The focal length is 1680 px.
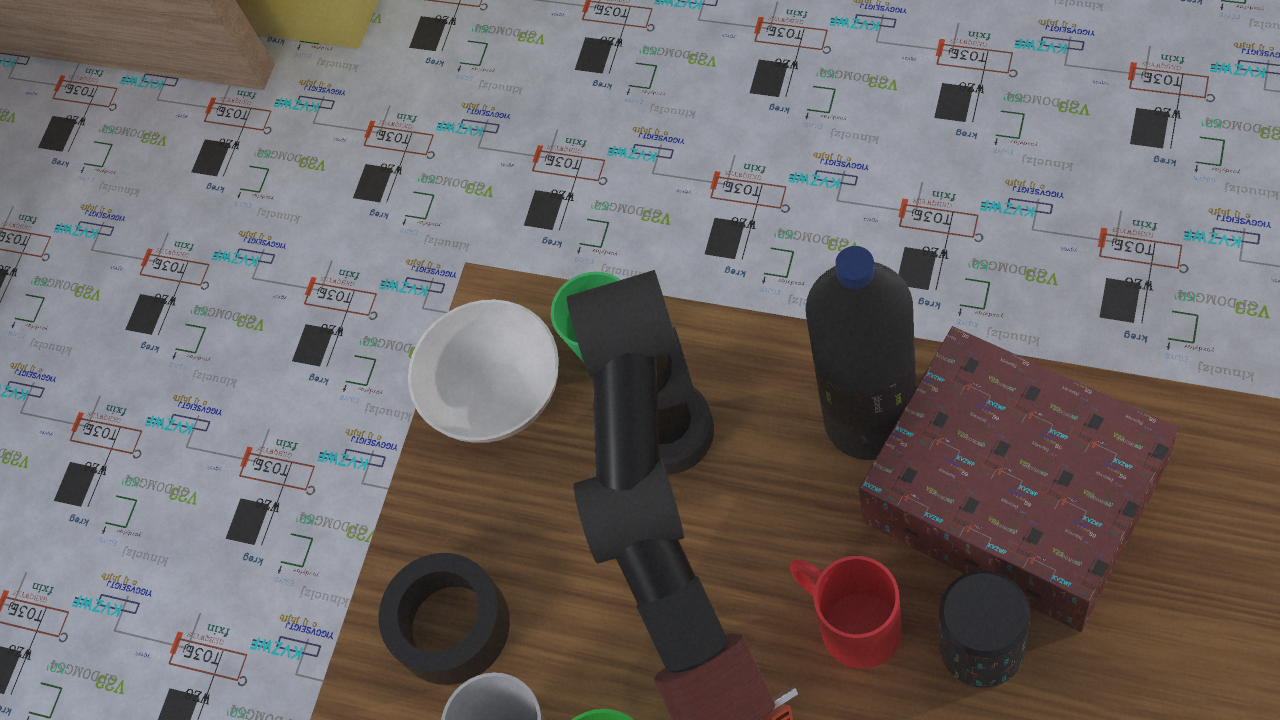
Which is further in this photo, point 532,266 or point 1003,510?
point 532,266

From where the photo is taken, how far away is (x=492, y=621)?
1.511 metres

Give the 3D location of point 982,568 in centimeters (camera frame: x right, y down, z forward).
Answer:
(29.9, 18.2, 146.5)

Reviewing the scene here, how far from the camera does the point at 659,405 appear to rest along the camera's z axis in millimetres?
1473

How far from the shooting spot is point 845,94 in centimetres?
253.4

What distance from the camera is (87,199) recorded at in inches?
105.65

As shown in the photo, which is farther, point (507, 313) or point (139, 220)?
point (139, 220)

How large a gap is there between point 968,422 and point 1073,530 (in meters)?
0.131

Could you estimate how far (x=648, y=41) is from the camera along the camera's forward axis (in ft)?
8.643

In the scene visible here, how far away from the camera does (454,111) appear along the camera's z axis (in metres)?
2.639

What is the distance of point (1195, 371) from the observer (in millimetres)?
2260

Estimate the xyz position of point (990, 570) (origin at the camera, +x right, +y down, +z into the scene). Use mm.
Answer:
(305, 183, 1457)

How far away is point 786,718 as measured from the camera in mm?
1354

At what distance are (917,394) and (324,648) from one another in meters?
1.116

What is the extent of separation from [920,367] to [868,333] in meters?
0.268

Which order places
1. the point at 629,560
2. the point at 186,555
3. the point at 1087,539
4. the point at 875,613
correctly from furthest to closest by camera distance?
1. the point at 186,555
2. the point at 875,613
3. the point at 1087,539
4. the point at 629,560

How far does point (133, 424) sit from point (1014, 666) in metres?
1.522
